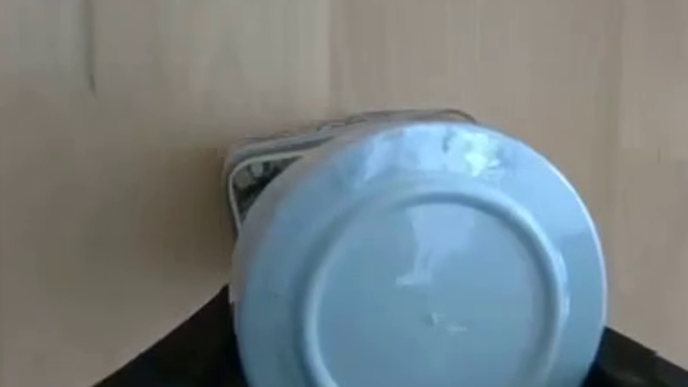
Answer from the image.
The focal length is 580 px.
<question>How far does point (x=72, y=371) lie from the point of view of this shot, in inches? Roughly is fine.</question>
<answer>6</answer>
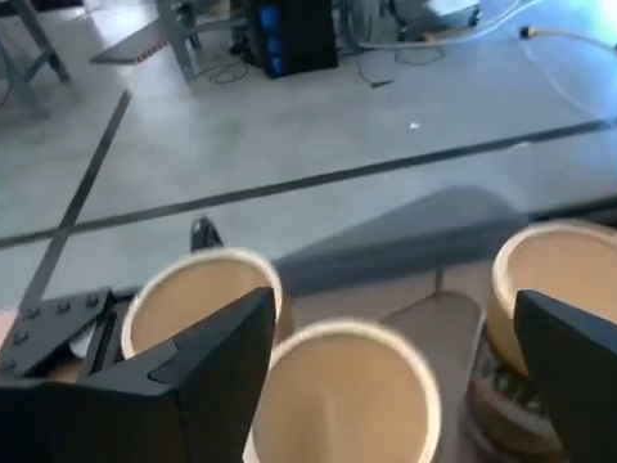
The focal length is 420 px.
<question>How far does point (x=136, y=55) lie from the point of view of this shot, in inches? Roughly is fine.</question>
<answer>137</answer>
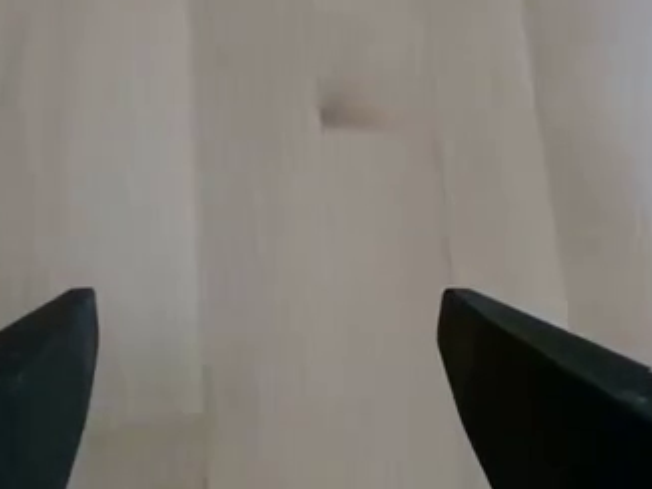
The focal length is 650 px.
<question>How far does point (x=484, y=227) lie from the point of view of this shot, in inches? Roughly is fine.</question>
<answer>10</answer>
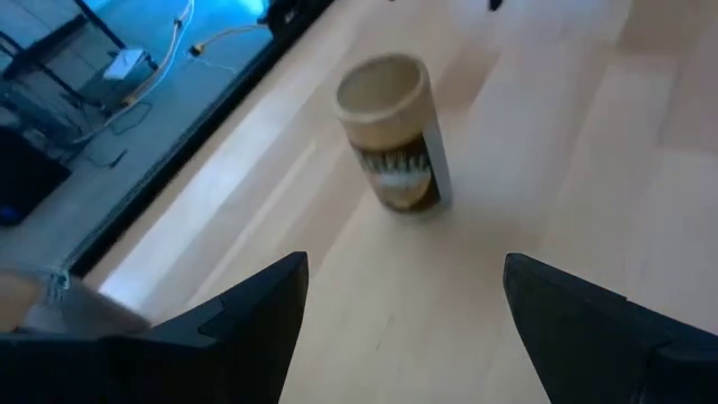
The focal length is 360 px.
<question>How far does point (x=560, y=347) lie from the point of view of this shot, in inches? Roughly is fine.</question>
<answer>3</answer>
